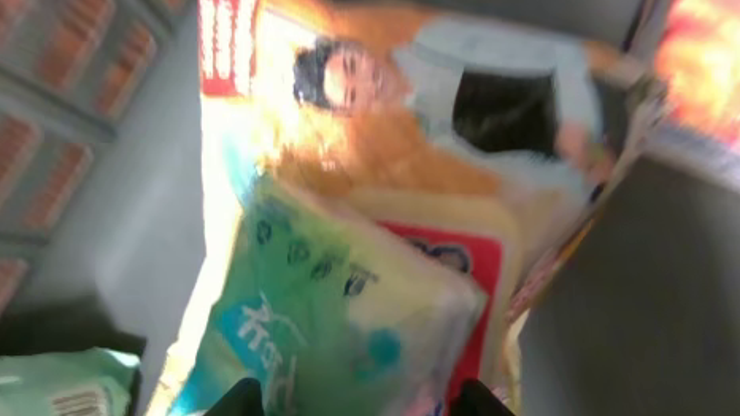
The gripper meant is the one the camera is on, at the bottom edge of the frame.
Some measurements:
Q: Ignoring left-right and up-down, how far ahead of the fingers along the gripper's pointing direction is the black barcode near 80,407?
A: The remaining forward travel before the fingers are even with the black barcode near 80,407 is 3.1 cm.
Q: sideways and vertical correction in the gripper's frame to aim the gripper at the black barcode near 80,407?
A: The sideways and vertical offset from the gripper's axis to the black barcode near 80,407 is 7.2 cm to the left and 3.2 cm down.
